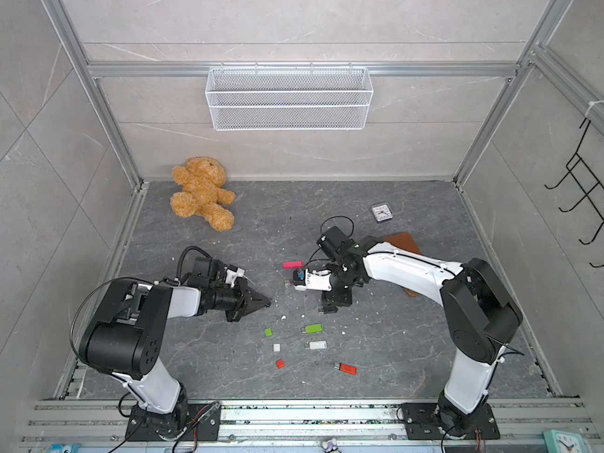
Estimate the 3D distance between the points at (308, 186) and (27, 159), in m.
0.80
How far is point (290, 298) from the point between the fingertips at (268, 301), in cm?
7.1
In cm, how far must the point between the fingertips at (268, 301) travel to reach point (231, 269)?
13.3
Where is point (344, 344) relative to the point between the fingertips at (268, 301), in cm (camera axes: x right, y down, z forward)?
19.4, 10.0, -3.4
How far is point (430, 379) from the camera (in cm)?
81.7
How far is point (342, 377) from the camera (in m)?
0.81
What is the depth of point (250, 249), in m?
1.05
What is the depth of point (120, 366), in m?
0.47
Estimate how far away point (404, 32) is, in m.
0.88
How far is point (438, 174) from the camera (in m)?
1.27
